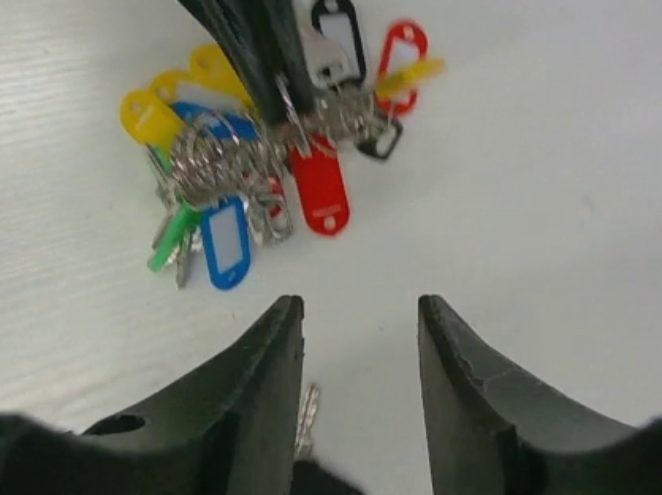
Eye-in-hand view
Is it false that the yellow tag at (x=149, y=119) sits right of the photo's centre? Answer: yes
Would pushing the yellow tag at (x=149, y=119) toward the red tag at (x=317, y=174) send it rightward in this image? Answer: yes
